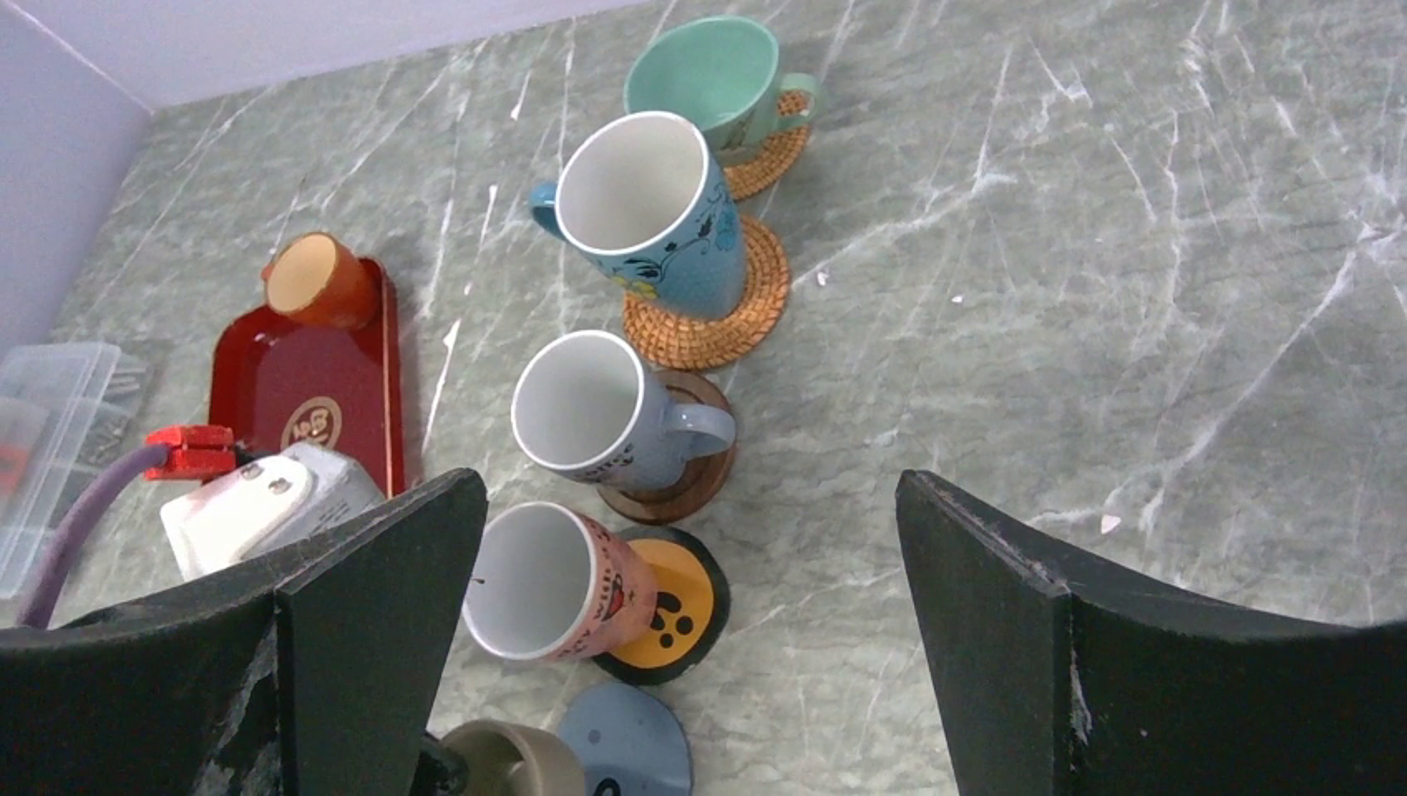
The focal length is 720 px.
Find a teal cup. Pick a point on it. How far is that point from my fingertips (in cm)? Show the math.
Where the fingertips would meet: at (688, 485), depth ≈ 14.9 cm
Teal cup: at (705, 75), depth ≈ 44.3 cm
Forward = object depth - fingertip depth = 44.3 - 14.9 = 29.4 cm
Right of the fingertips ≈ -0.1 cm
Down from the fingertips ≈ -21.6 cm
Distance = sqrt(forward^2 + right^2 + down^2) = sqrt(29.4^2 + (-0.1)^2 + (-21.6)^2) = 36.5 cm
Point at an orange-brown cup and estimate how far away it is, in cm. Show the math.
Location: (319, 282)
Opposite edges: (281, 250), (359, 328)
Size in the image = sqrt((359 - 281)^2 + (328 - 250)^2) = 110 px
True size ≈ 7.5 cm
Distance = focal length * true size / size in the image = 720 * 7.5 / 110 = 49.1 cm
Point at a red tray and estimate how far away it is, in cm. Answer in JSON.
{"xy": [306, 380], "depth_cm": 53.7}
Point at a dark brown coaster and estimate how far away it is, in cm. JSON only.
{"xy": [661, 506], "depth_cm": 39.4}
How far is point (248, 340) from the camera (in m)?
0.56
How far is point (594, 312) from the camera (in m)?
0.47
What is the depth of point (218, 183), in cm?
68.2
